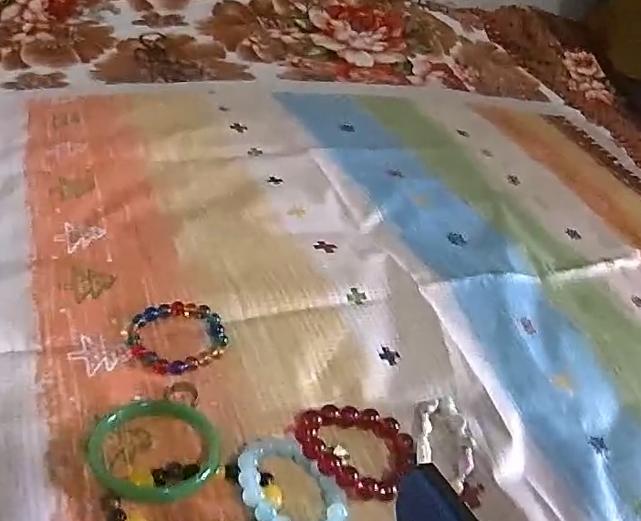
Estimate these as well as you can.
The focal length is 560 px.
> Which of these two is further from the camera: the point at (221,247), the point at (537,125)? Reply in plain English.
The point at (537,125) lies farther out.
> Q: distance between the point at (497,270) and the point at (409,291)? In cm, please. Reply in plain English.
I get 11 cm.
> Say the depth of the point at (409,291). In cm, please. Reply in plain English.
About 45 cm from the camera.
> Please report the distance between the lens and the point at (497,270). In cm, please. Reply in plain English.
About 50 cm from the camera.
